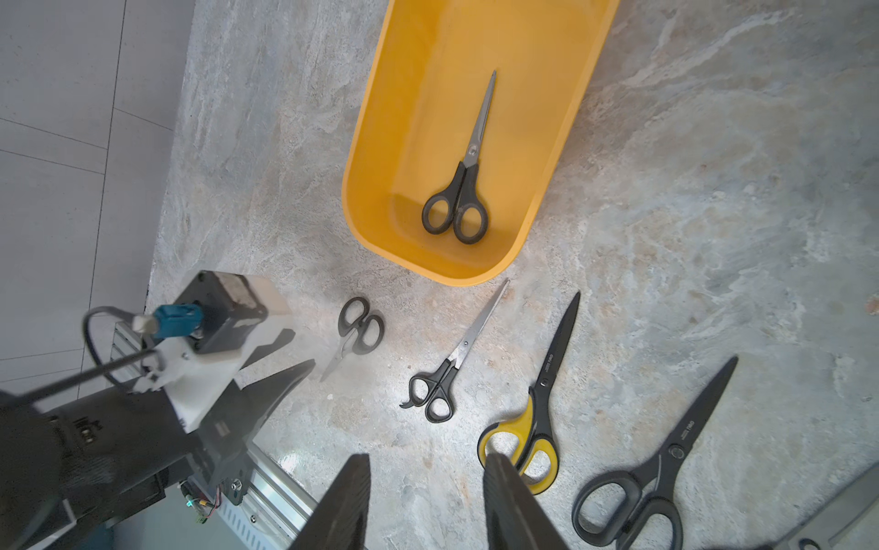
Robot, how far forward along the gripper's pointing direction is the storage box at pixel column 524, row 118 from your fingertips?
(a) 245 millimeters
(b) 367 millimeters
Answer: a
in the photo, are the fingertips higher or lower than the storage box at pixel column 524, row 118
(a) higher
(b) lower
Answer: b
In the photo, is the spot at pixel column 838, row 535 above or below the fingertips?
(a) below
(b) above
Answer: a
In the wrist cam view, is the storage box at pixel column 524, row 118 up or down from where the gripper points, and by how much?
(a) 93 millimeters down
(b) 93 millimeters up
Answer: b
